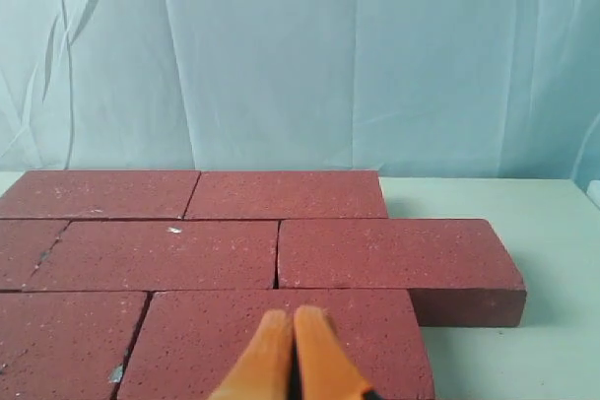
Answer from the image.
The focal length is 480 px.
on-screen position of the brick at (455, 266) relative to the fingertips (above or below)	above
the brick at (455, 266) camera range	19.1 inches
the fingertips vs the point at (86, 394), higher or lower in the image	higher
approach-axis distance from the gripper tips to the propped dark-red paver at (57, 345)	9.6 inches
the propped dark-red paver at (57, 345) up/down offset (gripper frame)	down: 6.8 inches
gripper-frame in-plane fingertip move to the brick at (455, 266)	right: 6.4 inches, down: 5.7 inches
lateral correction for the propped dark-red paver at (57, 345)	left
